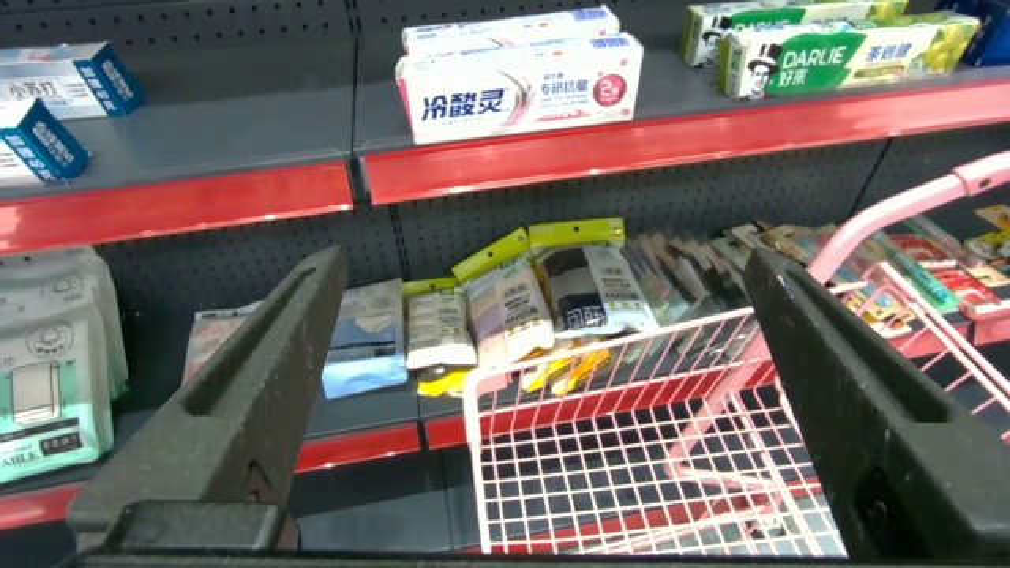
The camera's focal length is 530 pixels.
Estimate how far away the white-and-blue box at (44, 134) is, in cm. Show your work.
True size ≈ 5.5 cm
Edges: (44, 106), (44, 182)
Size in pixels = 182 − 106 = 76 px
Depth = focal length × true size ÷ size in pixels = 530 × 5.5 ÷ 76 = 38.4 cm
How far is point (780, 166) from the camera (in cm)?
91.8
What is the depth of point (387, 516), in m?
0.999
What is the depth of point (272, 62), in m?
0.577
